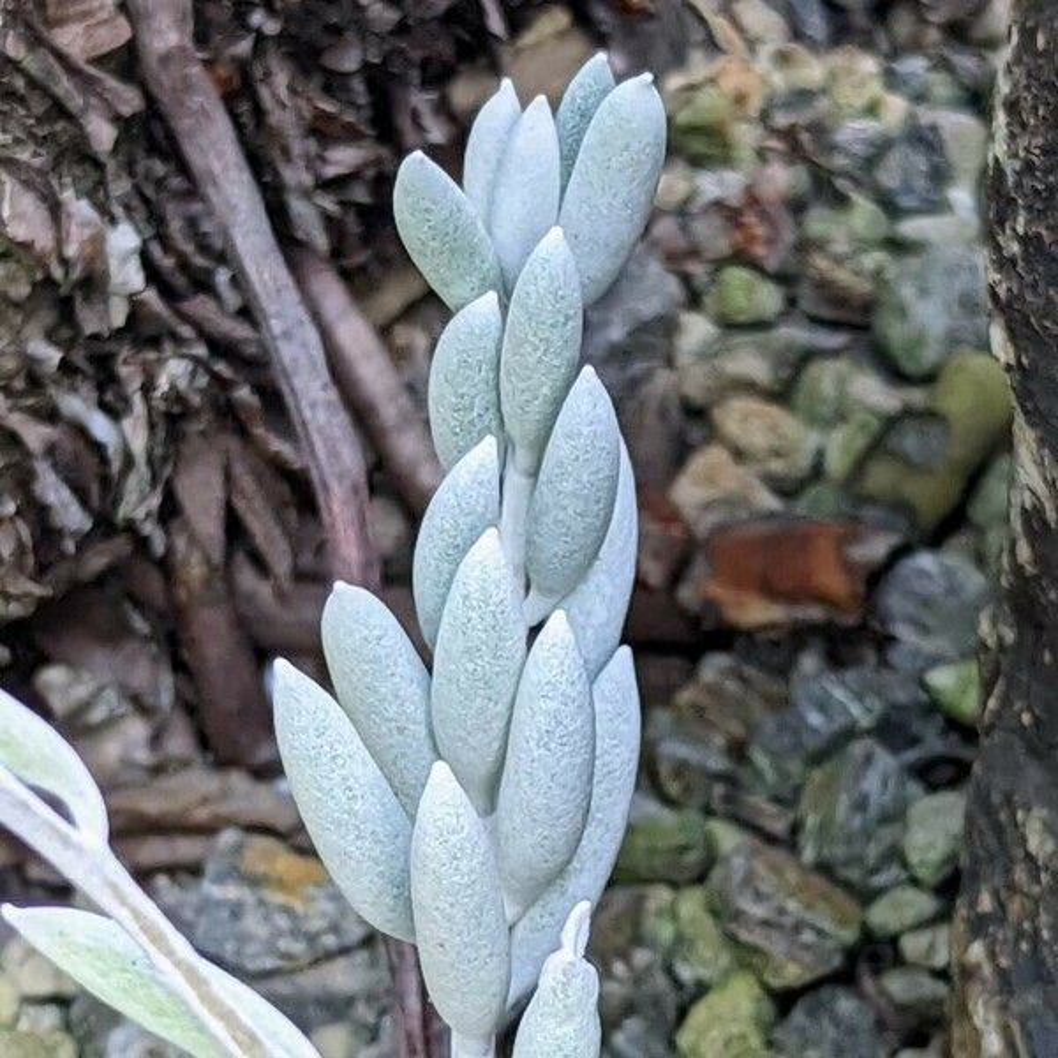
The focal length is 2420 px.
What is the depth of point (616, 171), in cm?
20.5
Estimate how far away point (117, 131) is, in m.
0.236
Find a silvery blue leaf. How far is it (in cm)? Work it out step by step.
Position in the image: (598, 824)
Edges: (514, 1004), (630, 651)
Apparent size = √((630 - 514)² + (1004 - 651)²) = 372 px
Actual size ≈ 3.0 cm
Depth = focal length · actual size / apparent size = 2420 · 3.0 / 372 = 19.5 cm
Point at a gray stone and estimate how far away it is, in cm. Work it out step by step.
Position in the image: (263, 907)
Edges: (156, 886), (369, 930)
Apparent size = √((369 - 156)² + (930 - 886)²) = 217 px
Actual size ≈ 2.2 cm
Depth = focal length · actual size / apparent size = 2420 · 2.2 / 217 = 24.5 cm
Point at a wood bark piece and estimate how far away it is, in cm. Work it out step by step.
Position in the image: (369, 379)
Edges: (302, 249), (429, 499)
Apparent size = √((429 - 302)² + (499 - 249)²) = 280 px
Actual size ≈ 2.9 cm
Depth = focal length · actual size / apparent size = 2420 · 2.9 / 280 = 25.1 cm
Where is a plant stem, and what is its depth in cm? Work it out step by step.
Position in the image: (515, 515)
Edges: (512, 447), (522, 589)
Apparent size = √((522 - 512)² + (589 - 447)²) = 142 px
Actual size ≈ 1.2 cm
Depth = focal length · actual size / apparent size = 2420 · 1.2 / 142 = 20.5 cm
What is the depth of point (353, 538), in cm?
23.3
